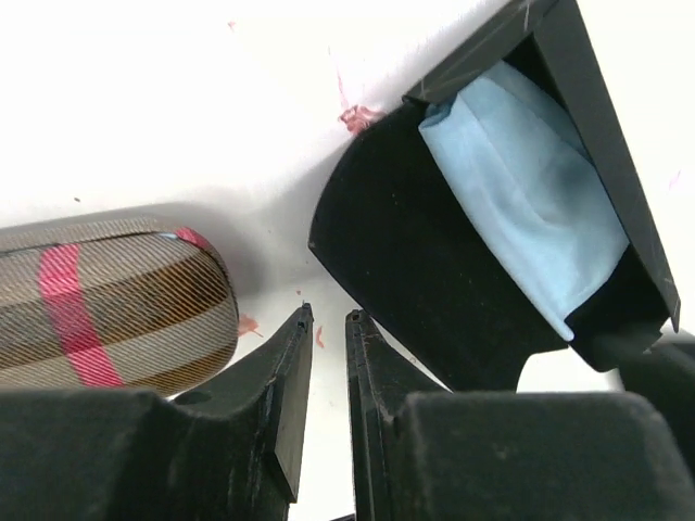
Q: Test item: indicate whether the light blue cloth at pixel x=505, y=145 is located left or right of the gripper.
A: Right.
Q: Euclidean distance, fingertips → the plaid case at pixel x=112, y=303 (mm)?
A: 68 mm.
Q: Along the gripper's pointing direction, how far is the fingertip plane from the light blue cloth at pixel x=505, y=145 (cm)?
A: 5.0 cm.
